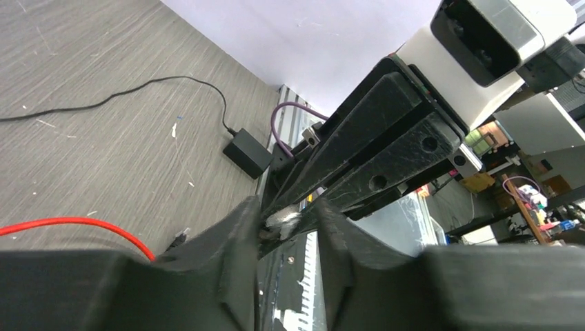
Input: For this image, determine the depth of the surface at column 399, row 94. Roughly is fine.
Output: Close to 15 cm.
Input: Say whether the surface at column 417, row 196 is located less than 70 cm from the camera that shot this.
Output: no
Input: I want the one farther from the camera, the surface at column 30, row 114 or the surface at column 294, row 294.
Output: I think the surface at column 294, row 294.
